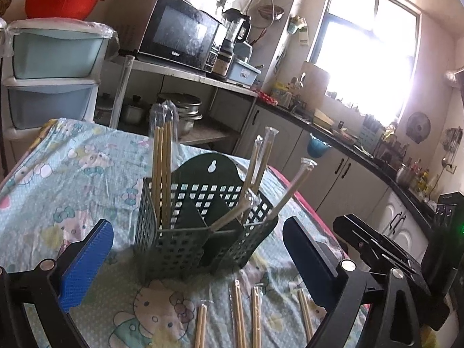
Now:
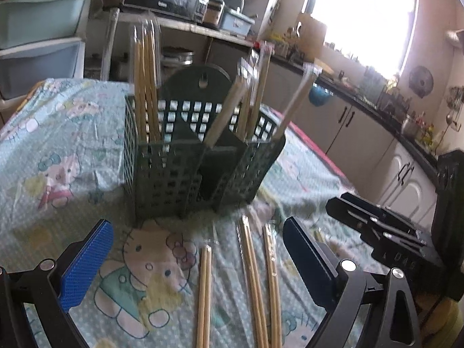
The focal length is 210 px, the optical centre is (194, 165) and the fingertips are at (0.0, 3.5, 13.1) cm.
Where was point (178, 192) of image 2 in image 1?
[183, 261]
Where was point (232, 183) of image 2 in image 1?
[228, 253]
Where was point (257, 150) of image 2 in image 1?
[252, 229]
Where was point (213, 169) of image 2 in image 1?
[213, 242]
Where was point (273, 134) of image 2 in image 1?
[268, 214]
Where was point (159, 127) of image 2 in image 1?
[170, 204]
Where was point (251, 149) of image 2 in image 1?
[247, 229]
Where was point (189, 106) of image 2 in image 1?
[197, 188]
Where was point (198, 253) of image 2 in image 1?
[196, 310]
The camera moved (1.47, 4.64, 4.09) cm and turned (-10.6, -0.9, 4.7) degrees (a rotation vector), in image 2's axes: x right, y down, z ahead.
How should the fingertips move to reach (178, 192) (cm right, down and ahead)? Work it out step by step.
Same point in image 1: (183, 261)
Lens distortion: too large to triangulate
Estimated depth: about 22.1 cm
Right of the camera = (x - centre x) * depth / focal length = (178 - 194) * 22.1 / 210 = -1.7 cm
Down from the camera = (y - centre y) * depth / focal length = (192 - 165) * 22.1 / 210 = 2.8 cm
Offset = (right, down, depth) - fingertips = (-1.7, 2.8, 22.1) - (0.0, 3.5, 13.1) = (-1.7, -0.7, 9.0) cm
Is that point where the fingertips would close? no
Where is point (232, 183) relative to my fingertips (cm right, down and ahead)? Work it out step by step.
Same point in image 1: (228, 253)
Lens distortion: too large to triangulate
Estimated depth: about 25.1 cm
Right of the camera = (x - centre x) * depth / focal length = (232 - 194) * 25.1 / 210 = 4.5 cm
Down from the camera = (y - centre y) * depth / focal length = (183 - 165) * 25.1 / 210 = 2.2 cm
Offset = (right, down, depth) - fingertips = (4.5, 2.2, 25.1) - (0.0, 3.5, 13.1) = (4.5, -1.3, 12.0) cm
Is that point where the fingertips would close? no
